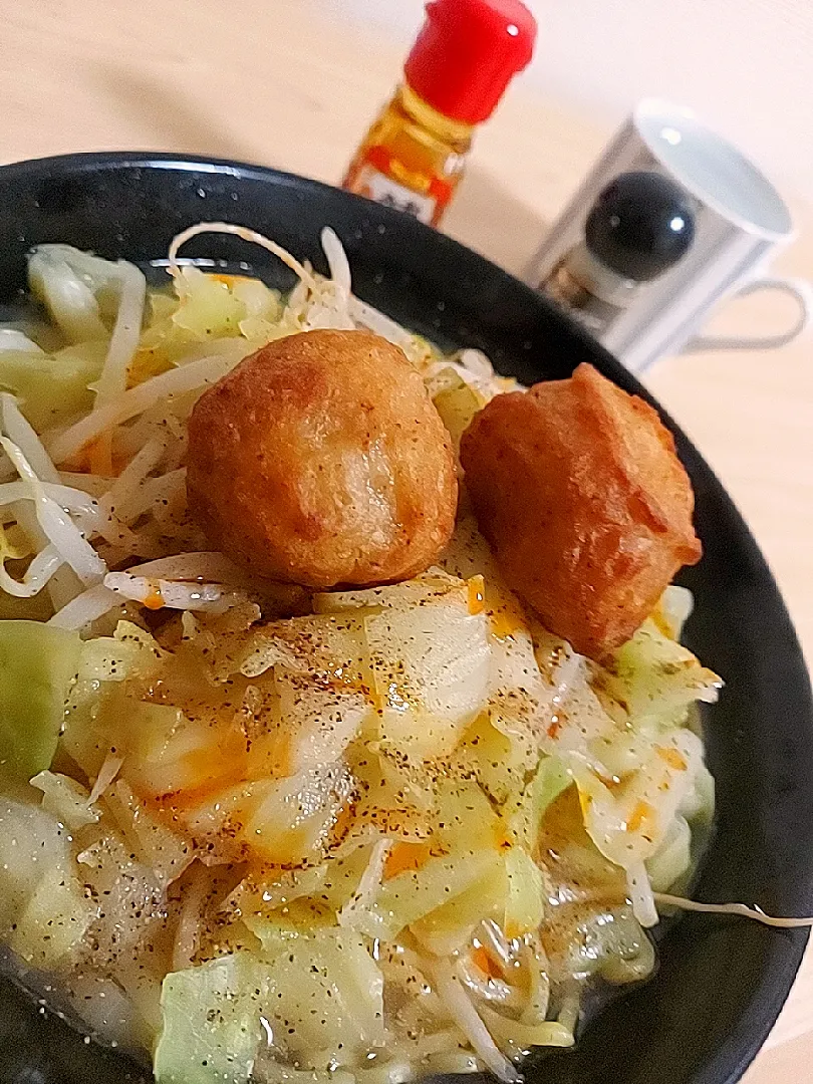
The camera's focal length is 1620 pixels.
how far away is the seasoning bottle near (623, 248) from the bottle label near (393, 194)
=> Approx. 8.1 cm.
